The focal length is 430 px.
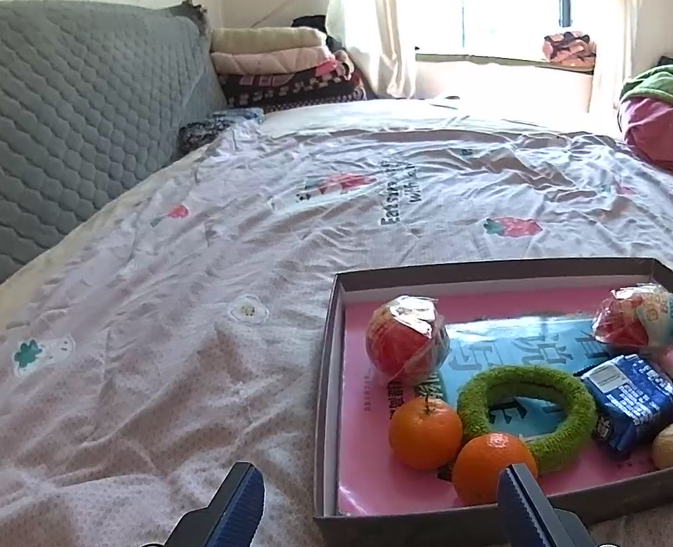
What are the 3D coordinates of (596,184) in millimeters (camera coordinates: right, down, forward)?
(410, -165, 593)

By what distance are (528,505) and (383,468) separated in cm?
13.4

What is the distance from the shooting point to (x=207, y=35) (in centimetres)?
154.1

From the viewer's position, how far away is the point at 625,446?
16.7 cm

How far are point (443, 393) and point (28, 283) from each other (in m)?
0.57

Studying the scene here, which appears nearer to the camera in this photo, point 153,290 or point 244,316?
point 244,316

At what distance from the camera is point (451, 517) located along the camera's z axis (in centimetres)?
14.6

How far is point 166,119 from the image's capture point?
1.17m

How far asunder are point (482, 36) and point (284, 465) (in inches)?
143.65

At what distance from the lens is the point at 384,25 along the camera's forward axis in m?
2.32

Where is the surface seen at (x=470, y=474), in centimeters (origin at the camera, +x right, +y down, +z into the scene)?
(5.7, 8.6, 16.2)

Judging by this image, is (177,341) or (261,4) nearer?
(177,341)

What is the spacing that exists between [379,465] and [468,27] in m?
3.62

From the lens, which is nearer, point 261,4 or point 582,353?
point 582,353

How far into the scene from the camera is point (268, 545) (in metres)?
0.17

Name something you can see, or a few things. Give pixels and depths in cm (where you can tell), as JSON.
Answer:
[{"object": "green ring", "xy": [529, 378]}, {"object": "shallow grey box", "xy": [529, 268], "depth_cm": 34.0}, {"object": "wrapped red fruit", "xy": [405, 340], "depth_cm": 23.3}, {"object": "snack packet", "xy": [633, 316], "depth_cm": 23.4}, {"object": "blue packet", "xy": [633, 392], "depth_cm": 18.7}]

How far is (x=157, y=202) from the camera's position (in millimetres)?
665

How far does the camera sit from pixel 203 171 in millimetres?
767
